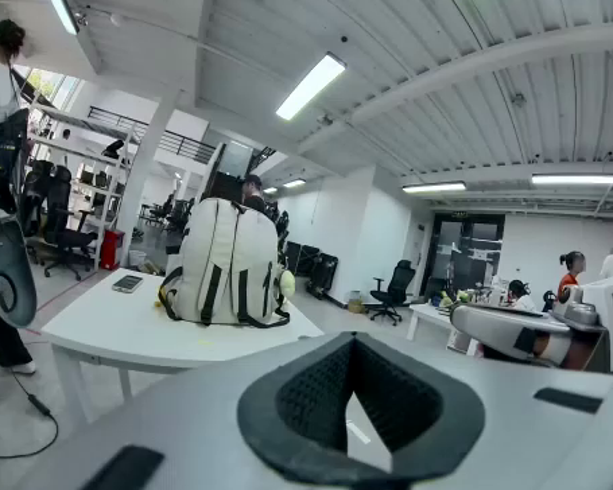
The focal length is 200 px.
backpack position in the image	x=231, y=265
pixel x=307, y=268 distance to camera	436 centimeters
